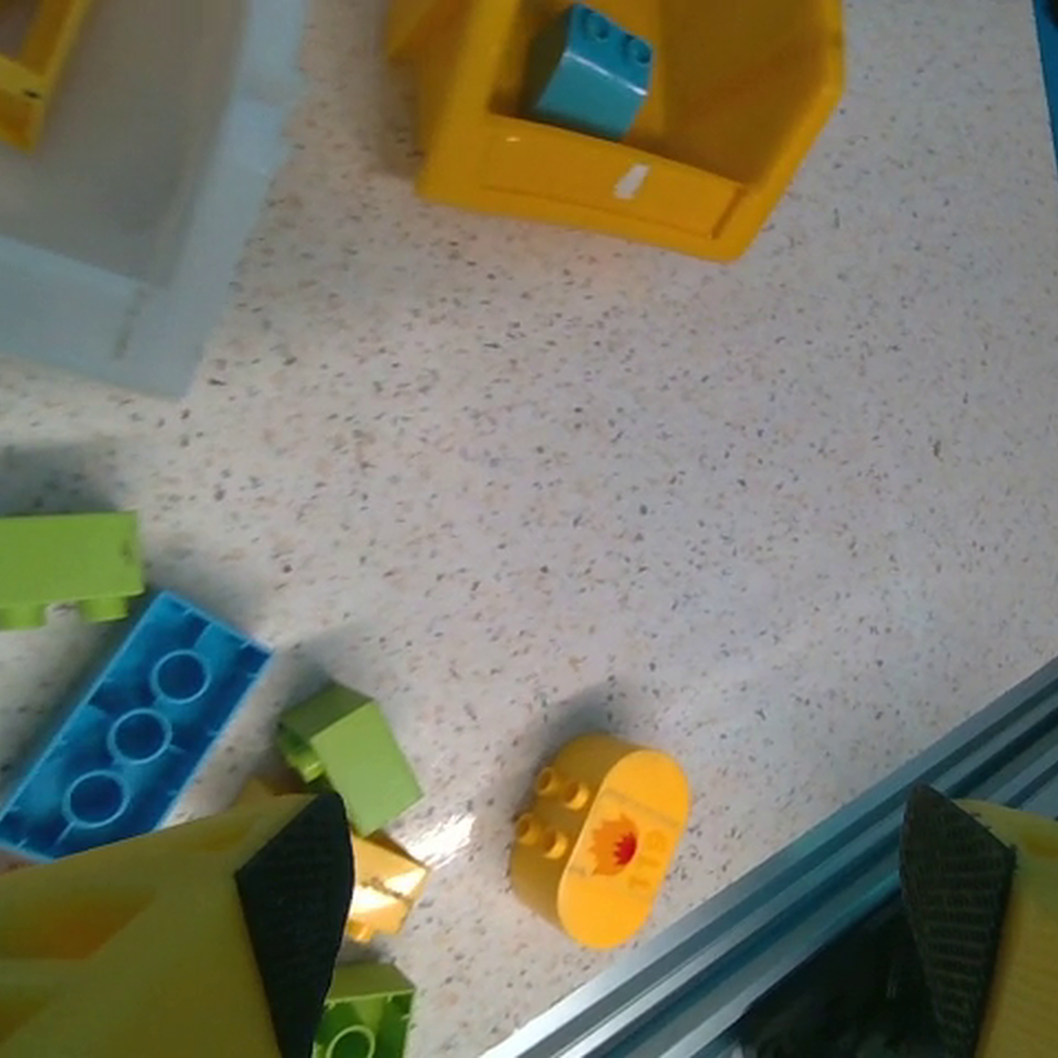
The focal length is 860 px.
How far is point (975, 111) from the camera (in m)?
0.44
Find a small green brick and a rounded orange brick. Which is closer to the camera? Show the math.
Small green brick: at (349, 754), depth: about 22.1 cm
Rounded orange brick: at (602, 838), depth: about 26.5 cm
Comparison: 22.1 < 26.5
Closer: small green brick
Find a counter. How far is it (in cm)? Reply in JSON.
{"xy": [838, 483], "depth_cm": 37.7}
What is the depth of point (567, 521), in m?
0.30
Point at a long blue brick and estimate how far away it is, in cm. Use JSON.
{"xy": [126, 719], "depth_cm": 20.4}
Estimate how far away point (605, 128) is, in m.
0.28
